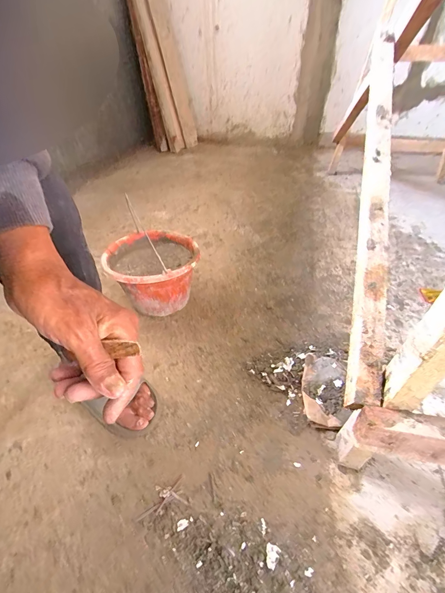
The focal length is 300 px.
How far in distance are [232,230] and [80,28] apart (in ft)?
4.26

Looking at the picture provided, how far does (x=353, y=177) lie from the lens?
5.143ft

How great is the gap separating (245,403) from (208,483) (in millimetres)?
173

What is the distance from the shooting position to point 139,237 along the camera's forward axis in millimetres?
881

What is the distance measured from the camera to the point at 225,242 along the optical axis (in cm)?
117.0

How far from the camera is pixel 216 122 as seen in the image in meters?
2.21

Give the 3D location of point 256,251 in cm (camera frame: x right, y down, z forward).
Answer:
(12.5, -15.8, 110.3)

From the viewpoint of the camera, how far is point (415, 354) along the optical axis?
0.36 m

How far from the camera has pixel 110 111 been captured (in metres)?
1.84

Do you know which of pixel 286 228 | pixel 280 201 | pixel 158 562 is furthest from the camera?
pixel 280 201

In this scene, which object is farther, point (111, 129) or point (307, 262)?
point (111, 129)

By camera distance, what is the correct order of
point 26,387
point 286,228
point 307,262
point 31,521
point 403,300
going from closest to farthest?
1. point 31,521
2. point 26,387
3. point 403,300
4. point 307,262
5. point 286,228

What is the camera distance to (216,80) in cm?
203.7

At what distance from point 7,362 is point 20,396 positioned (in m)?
0.12

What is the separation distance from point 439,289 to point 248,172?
133.9 centimetres

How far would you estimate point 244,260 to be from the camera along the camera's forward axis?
1065mm

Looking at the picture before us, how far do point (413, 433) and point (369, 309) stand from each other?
0.612 feet

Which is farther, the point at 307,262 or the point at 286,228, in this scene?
the point at 286,228

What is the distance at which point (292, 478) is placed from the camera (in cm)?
49.8

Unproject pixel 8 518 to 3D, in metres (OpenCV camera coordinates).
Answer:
(-0.344, 0.359, 0.477)

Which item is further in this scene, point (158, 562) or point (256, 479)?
point (256, 479)

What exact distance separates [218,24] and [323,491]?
2.31 m

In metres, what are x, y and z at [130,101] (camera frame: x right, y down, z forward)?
(-0.537, -1.144, 1.904)
